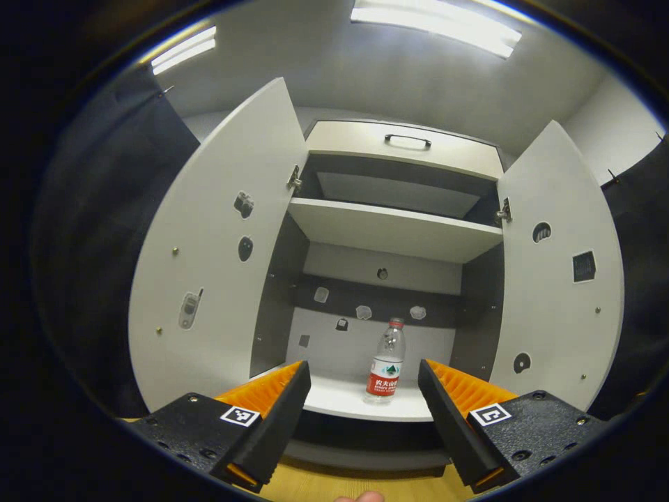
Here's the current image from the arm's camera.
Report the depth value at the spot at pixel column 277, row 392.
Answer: around 4.0 in
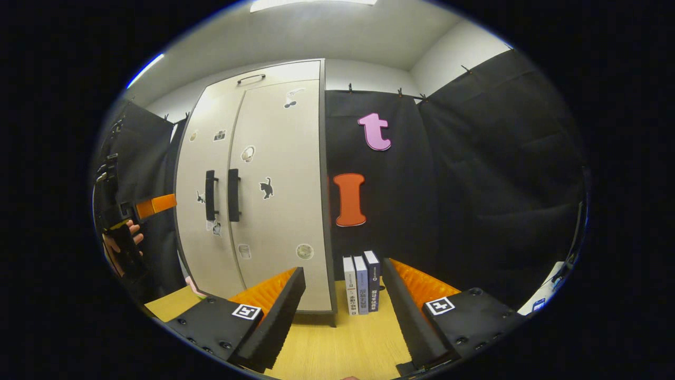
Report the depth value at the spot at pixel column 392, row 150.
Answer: around 36.6 in
